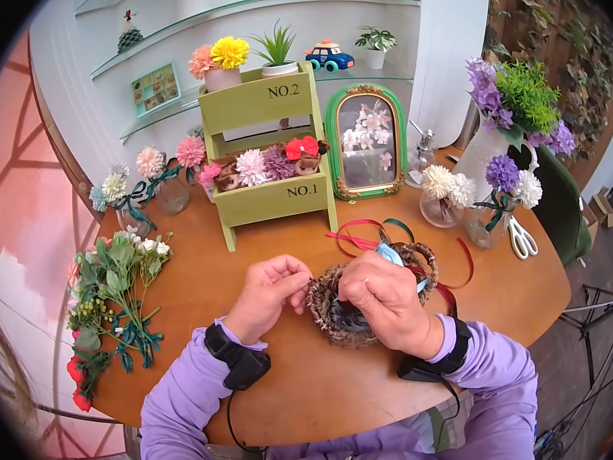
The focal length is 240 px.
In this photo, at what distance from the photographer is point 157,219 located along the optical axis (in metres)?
0.536

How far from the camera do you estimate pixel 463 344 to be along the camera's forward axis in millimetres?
205

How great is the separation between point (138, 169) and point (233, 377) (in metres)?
0.440

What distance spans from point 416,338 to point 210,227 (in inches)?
18.14

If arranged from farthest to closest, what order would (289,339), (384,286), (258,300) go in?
(289,339), (258,300), (384,286)

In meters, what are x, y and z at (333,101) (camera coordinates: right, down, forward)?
(0.048, -0.243, 0.395)

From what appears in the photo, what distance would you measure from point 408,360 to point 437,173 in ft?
1.022

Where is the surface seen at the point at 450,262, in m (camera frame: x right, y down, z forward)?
(0.274, 0.060, 0.385)

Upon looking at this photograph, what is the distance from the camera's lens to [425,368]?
9.30 inches

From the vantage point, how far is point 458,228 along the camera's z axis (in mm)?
415

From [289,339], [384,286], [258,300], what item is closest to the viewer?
[384,286]

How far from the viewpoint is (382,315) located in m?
0.199

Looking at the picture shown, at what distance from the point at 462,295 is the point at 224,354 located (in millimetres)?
391

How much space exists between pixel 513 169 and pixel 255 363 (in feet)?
1.553

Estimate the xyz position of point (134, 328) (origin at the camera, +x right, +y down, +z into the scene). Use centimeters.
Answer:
(-34.8, 19.1, 34.4)

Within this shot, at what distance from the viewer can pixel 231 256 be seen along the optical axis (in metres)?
0.441

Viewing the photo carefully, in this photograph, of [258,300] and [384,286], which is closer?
[384,286]

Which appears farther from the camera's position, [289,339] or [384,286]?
[289,339]

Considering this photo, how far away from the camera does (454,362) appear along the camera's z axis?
0.200 metres

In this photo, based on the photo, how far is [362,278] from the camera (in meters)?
0.208

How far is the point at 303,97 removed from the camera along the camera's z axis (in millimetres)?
356

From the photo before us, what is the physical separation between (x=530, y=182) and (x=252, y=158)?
0.460m

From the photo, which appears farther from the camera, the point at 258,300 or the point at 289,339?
the point at 289,339
